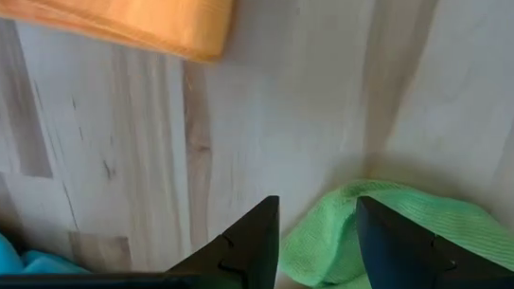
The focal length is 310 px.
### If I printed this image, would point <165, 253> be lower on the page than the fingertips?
yes

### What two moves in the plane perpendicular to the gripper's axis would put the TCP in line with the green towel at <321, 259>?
right: 5 millimetres, down: 57 millimetres

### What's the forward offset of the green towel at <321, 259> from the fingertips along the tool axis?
46 millimetres

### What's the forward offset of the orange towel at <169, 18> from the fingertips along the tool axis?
62 millimetres

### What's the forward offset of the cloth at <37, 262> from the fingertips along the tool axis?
66 millimetres

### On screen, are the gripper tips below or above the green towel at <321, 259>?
above

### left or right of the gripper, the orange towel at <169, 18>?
left

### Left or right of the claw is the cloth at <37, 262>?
left

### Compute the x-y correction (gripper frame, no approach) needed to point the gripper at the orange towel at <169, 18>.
left: 70 millimetres, up: 68 millimetres

